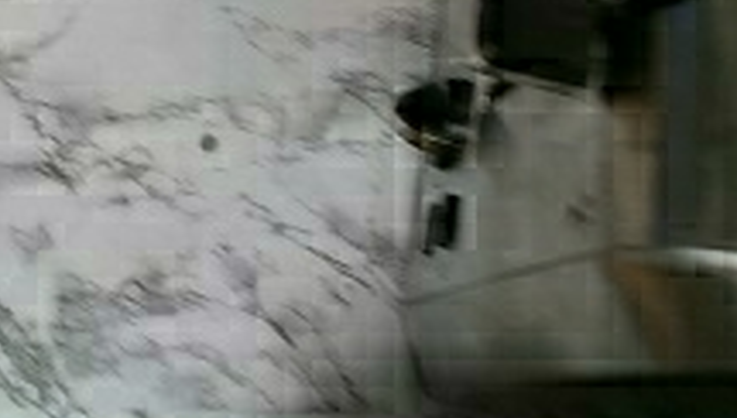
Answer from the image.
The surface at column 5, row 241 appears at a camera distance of 0.331m.
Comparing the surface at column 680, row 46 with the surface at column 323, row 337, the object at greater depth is the surface at column 323, row 337.
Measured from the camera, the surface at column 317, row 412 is 0.346m away.
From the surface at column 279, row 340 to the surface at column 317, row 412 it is 0.026m.
